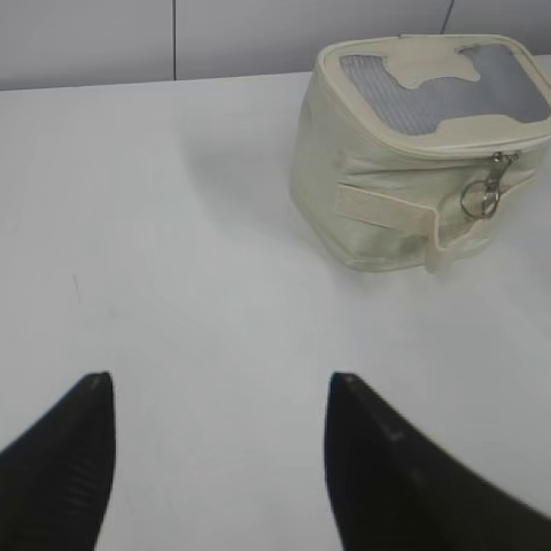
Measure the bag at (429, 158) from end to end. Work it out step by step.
Physical size ~ 21.2 cm
Edge pixels: (429, 36), (429, 270)
Size in pixels = 270 - 36 = 234 px
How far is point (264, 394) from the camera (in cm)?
41.8
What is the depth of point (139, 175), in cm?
60.1
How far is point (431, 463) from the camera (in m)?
0.083
